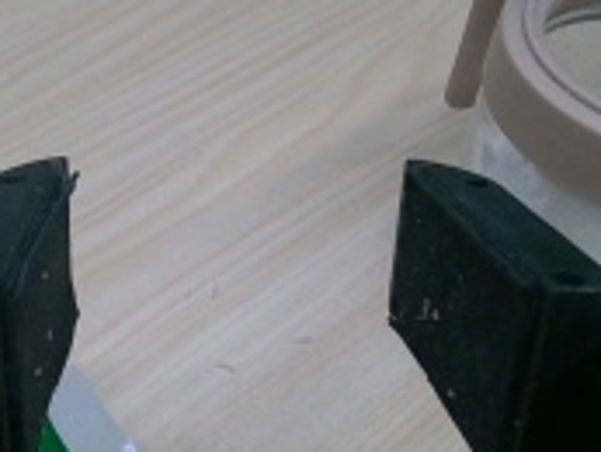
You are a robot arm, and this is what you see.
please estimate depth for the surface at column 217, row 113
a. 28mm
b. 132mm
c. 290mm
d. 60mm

c

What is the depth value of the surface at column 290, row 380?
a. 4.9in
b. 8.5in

b

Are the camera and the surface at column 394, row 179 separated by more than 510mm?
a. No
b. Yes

a

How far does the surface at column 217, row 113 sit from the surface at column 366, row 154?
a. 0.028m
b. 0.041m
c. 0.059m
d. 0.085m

c

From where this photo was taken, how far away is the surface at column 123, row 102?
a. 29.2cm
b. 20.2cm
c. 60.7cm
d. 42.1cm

a

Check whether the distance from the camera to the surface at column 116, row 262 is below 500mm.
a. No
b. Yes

b

